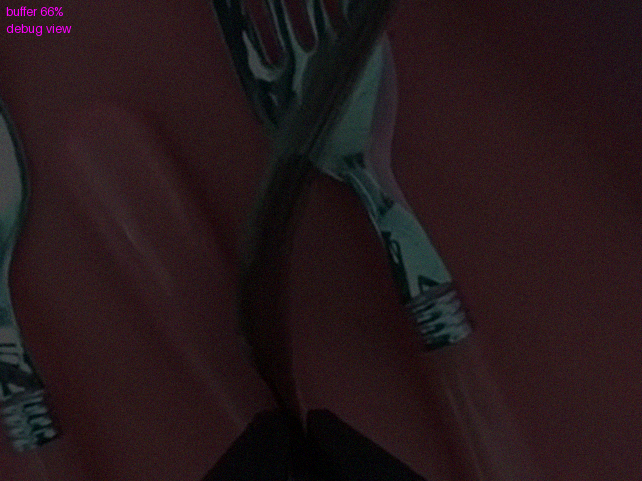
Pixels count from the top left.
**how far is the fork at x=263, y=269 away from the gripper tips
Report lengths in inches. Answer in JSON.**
{"estimate_in": 1.2}

